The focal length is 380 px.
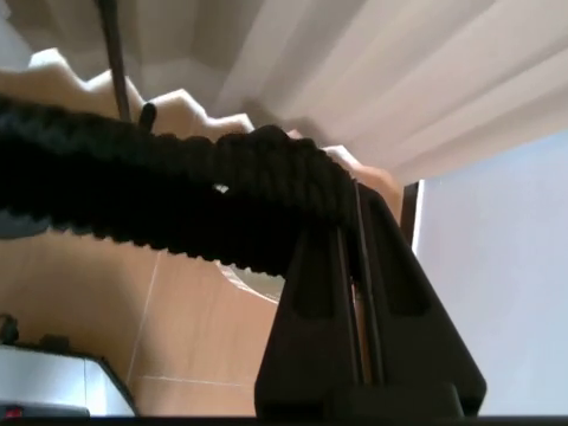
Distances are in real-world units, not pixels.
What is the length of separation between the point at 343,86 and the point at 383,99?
112mm

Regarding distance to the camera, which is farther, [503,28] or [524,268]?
[524,268]

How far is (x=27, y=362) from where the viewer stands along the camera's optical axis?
829mm

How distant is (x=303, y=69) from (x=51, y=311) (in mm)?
914

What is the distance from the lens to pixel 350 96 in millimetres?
1022

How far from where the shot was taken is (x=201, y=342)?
1.185 meters

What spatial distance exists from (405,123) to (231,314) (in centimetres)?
78.3

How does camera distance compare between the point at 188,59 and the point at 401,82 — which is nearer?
the point at 401,82

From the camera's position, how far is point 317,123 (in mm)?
1231

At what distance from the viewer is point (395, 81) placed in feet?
2.954

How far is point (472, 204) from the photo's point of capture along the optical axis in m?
1.146

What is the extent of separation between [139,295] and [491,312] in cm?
98.6

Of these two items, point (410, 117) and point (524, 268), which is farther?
point (410, 117)

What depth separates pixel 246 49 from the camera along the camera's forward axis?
0.865 meters

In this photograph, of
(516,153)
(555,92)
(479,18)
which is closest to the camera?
(479,18)

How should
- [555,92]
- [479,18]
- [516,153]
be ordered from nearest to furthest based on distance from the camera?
[479,18] < [555,92] < [516,153]

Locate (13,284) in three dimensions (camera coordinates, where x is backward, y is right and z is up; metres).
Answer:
(-1.068, -0.705, -0.188)

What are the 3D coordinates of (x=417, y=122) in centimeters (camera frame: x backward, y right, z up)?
(-107.3, 38.1, 25.8)

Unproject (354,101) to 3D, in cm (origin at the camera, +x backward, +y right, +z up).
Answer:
(-104.0, 19.4, 30.4)

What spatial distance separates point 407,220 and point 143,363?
39.74 inches

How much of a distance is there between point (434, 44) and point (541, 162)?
1.528 feet

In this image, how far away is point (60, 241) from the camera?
3.663 ft

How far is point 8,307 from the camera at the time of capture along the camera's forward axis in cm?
105.6
